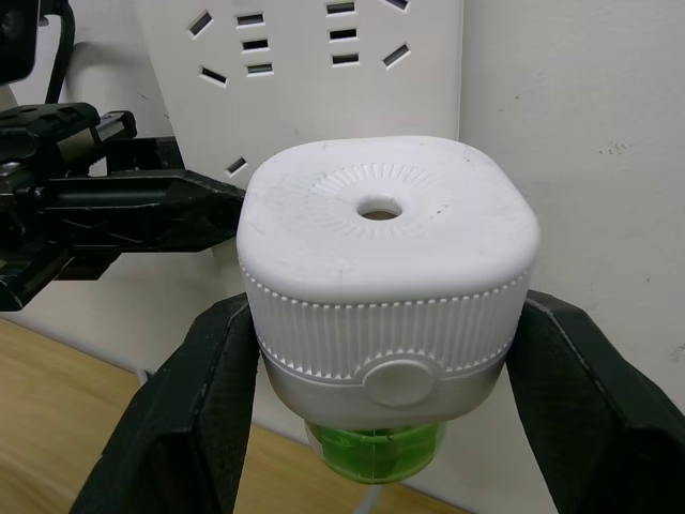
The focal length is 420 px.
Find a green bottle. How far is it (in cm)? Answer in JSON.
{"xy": [374, 451], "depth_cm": 10.1}
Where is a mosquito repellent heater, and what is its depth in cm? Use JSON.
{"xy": [383, 267], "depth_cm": 6.8}
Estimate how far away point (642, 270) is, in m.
0.158
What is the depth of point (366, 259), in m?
0.070
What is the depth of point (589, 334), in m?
0.072
